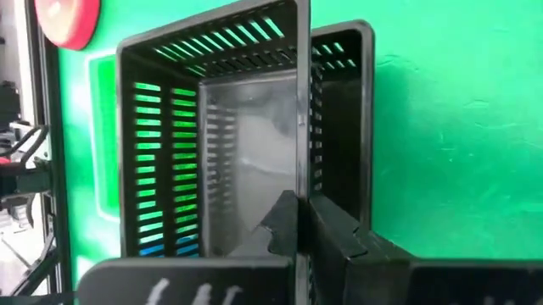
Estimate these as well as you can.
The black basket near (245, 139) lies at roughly 16.4 centimetres from the camera.
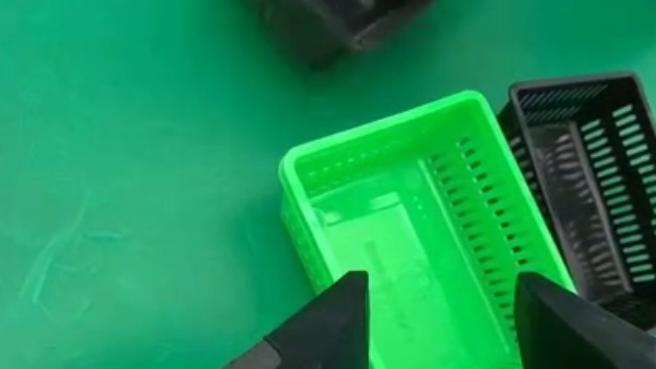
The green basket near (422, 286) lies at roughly 29.0 centimetres from the camera.
